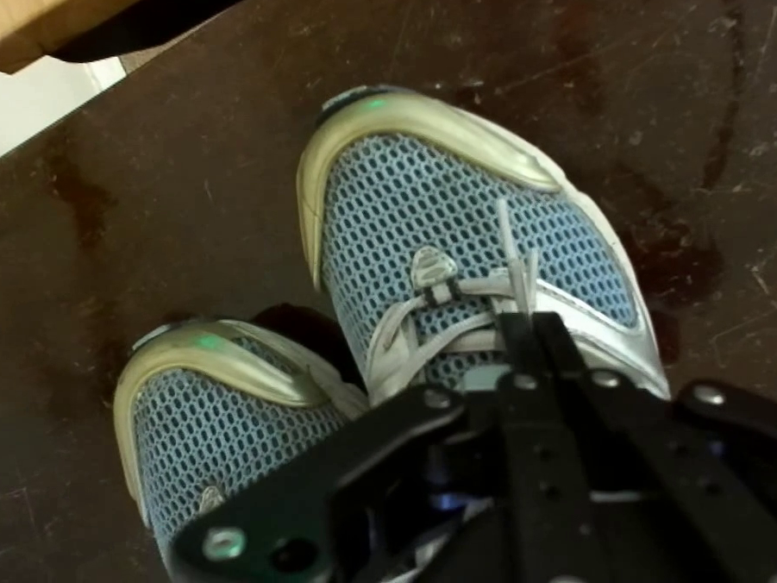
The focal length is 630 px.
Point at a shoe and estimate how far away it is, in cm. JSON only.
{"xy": [429, 189], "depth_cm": 19.7}
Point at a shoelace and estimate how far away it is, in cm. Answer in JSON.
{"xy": [467, 335], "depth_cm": 18.2}
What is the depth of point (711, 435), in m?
0.114
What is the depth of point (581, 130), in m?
0.247
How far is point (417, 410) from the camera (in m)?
0.116
